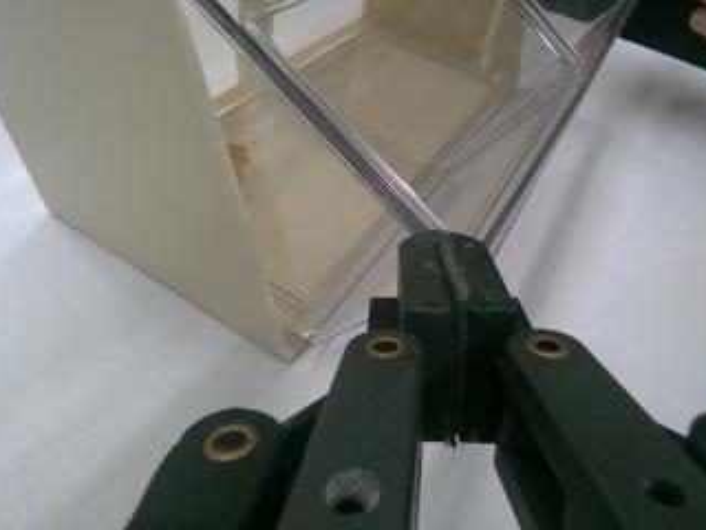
The spot at 396,29 is at a depth of 13.8 inches.
The spot at 572,352 and the spot at 557,263 are 6.5 inches apart.
Between the spot at 175,369 and the spot at 557,263, the greater distance from the camera belongs to the spot at 557,263.
The spot at 572,352 is at a depth of 2.8 inches.
The straight-line distance between the spot at 175,369 and the spot at 396,29 is 11.4 inches.
Comparing the spot at 45,418 with the spot at 120,109, the nearer to the camera is the spot at 120,109.
In the real scene, the spot at 120,109 and the spot at 329,60 are separated by 8.3 inches, point to point.
